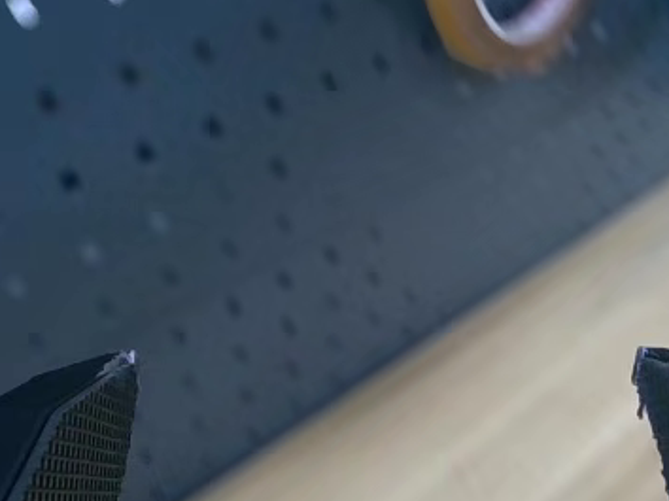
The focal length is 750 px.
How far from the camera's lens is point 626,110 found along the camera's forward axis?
425 mm

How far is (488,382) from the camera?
363 millimetres

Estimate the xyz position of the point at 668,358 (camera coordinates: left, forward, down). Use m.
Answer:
(-0.046, 0.101, 0.015)

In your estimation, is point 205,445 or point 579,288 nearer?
point 205,445

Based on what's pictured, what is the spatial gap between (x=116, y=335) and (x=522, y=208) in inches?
9.22

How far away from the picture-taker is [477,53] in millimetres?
270

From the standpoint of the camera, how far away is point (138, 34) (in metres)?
0.199

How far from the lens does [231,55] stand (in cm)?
22.3

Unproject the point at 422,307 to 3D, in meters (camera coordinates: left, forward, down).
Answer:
(-0.044, 0.376, 0.029)

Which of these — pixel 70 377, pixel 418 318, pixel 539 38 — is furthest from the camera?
pixel 418 318

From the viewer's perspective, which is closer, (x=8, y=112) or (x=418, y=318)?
(x=8, y=112)

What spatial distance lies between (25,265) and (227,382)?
11.3 centimetres

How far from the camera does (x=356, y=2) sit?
244 mm

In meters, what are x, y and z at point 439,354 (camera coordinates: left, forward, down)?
(-0.054, 0.383, 0.054)

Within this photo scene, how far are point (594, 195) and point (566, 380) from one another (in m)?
0.135

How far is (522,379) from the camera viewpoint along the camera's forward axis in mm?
365

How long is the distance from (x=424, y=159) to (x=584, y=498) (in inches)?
6.22

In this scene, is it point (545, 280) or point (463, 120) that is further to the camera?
point (545, 280)

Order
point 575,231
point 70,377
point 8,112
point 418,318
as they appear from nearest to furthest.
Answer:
1. point 70,377
2. point 8,112
3. point 418,318
4. point 575,231

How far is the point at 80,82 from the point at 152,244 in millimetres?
59

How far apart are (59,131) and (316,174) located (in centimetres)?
9.9

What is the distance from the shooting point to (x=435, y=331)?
1.293ft

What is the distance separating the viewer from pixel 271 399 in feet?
1.073
